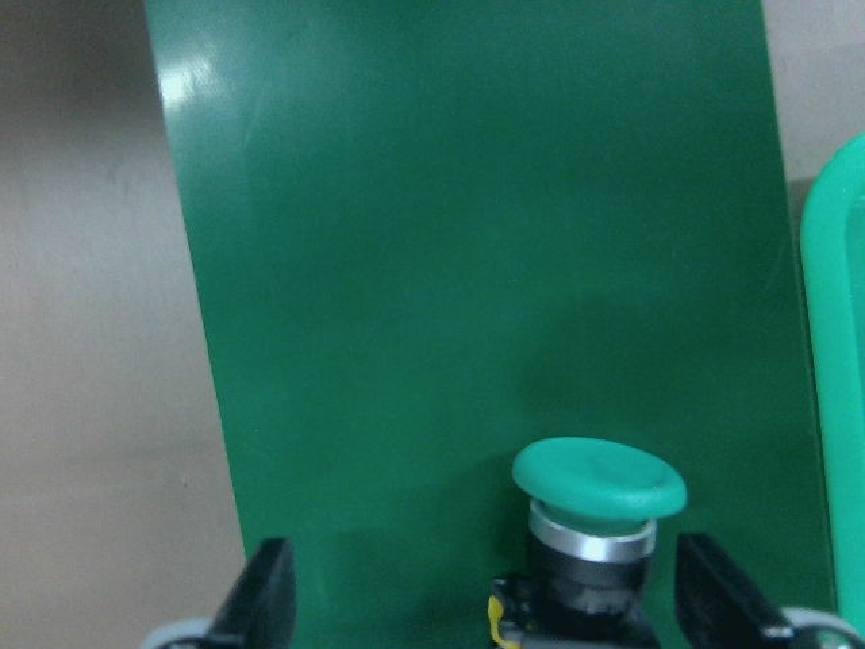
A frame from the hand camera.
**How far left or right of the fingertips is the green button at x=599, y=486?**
24 mm right.

